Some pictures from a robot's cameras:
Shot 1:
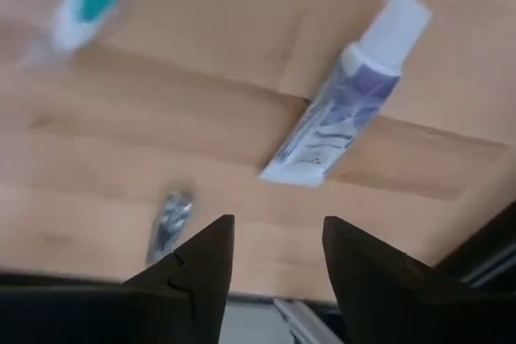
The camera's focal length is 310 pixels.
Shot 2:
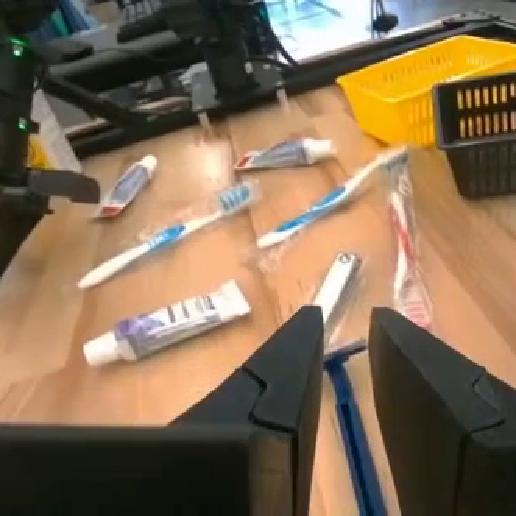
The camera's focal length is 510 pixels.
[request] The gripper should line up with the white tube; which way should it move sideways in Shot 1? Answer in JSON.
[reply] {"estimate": "right"}
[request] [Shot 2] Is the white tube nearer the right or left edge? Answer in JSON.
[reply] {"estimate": "left"}
